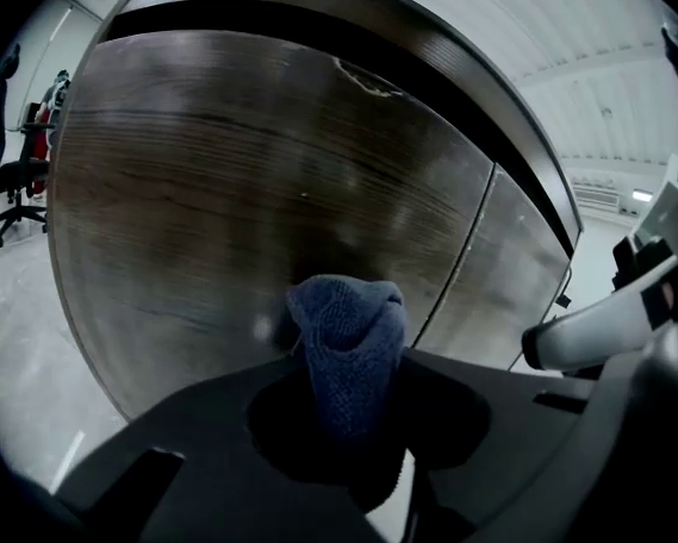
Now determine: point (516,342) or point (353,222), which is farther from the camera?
point (516,342)
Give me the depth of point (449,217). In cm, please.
11.8 centimeters
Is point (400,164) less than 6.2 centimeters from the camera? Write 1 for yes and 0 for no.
0
